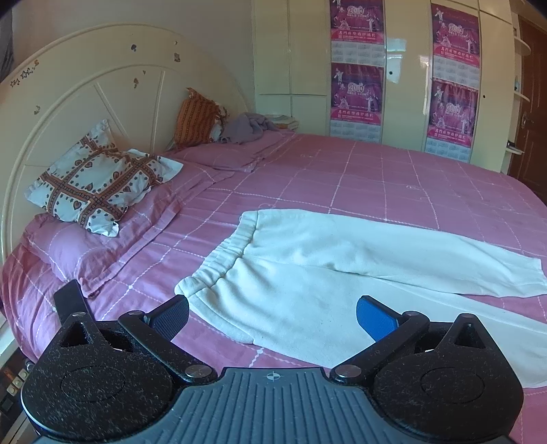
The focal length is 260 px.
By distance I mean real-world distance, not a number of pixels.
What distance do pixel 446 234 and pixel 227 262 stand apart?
0.519 meters

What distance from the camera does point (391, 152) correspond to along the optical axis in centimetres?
118.6

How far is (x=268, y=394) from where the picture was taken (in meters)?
0.053

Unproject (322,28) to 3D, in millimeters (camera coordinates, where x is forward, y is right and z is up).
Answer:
(1425, 366, 1558)

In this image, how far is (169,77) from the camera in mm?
932

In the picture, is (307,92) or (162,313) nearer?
(162,313)

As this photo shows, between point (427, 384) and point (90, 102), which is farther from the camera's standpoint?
point (90, 102)

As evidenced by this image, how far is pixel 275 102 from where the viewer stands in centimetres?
191.2

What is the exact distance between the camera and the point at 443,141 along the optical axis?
62.19 inches

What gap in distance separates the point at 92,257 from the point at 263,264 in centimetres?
39.8

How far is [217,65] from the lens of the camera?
1.240m

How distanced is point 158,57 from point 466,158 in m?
2.180

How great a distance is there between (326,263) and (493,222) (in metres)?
0.639

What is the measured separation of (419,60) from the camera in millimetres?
1309

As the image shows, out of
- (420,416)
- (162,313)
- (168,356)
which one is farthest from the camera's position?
(162,313)

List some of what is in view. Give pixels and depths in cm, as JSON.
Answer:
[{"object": "grey crumpled cloth", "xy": [246, 128], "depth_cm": 129.8}, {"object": "pink checked bed", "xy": [376, 178], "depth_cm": 89.0}, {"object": "heart-patterned pillow", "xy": [99, 184], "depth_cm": 59.0}, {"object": "white pants", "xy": [308, 273], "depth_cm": 46.4}, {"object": "orange striped pillow", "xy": [198, 118], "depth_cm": 110.5}, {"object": "cream headboard", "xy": [85, 102], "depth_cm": 60.1}]

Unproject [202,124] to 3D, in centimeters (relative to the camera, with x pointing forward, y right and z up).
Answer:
(112.3, -34.3, 53.8)

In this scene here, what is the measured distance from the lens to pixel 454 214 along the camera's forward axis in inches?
25.64
